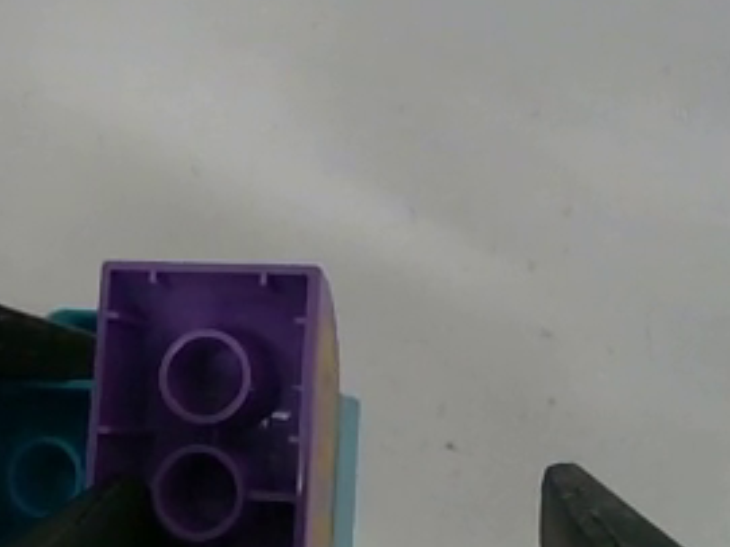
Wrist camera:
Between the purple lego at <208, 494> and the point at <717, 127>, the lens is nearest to the purple lego at <208, 494>.
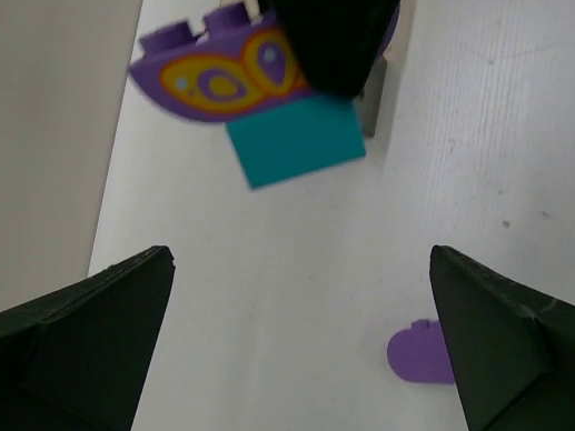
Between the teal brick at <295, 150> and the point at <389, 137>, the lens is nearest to the teal brick at <295, 150>.
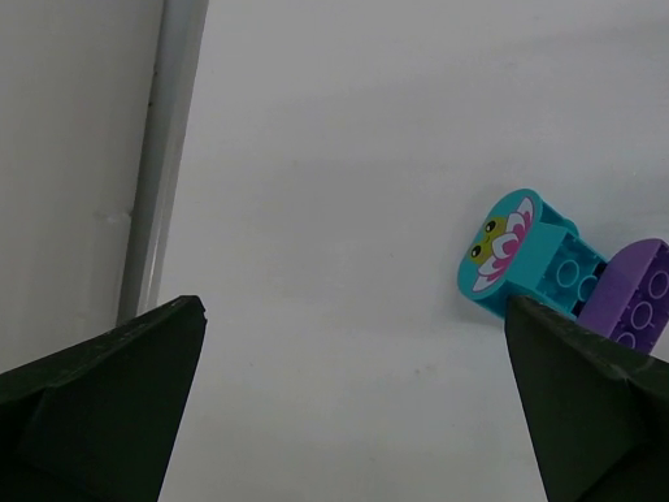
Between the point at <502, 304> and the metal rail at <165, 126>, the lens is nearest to the point at <502, 304>.
